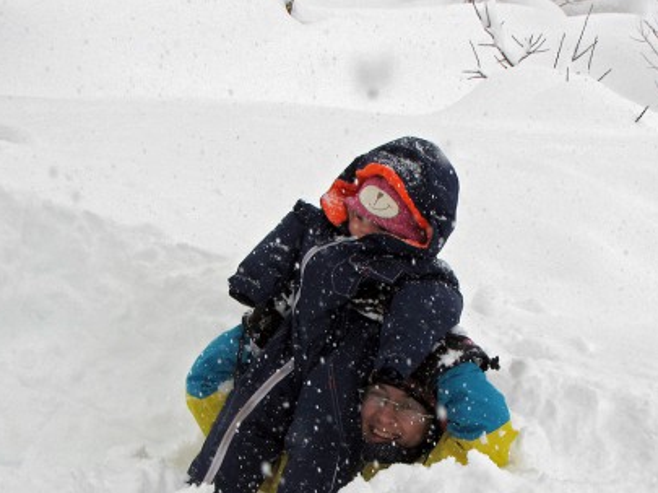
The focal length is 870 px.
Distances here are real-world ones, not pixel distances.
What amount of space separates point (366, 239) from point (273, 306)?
13.6 inches

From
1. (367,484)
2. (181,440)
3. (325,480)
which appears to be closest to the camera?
(367,484)

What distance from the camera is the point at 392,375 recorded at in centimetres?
217

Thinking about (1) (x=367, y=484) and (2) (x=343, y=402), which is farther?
(2) (x=343, y=402)

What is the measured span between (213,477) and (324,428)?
328 millimetres

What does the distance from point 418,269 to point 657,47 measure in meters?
10.8

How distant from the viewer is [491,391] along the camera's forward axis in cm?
216

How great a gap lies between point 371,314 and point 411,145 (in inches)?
18.2

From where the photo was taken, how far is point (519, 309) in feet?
10.2

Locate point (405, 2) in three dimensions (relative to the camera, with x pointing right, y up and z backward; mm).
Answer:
(1223, 3878, -14055)

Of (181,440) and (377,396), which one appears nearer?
(377,396)

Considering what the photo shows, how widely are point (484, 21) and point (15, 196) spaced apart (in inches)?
296

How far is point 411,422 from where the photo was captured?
2198 mm

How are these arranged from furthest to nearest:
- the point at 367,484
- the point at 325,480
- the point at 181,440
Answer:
the point at 181,440, the point at 325,480, the point at 367,484

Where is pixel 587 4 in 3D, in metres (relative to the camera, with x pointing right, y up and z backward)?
(5.46, 5.11, -18.48)

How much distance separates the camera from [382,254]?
7.58 ft

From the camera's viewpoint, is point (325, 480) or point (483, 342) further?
point (483, 342)

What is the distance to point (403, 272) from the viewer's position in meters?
2.27

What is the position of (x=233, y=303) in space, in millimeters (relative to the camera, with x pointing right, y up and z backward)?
(-326, -195, -2984)

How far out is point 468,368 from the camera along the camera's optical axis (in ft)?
7.19

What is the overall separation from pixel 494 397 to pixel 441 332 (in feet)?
0.69

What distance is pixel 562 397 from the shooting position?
2.47 m

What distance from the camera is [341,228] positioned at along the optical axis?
7.97ft
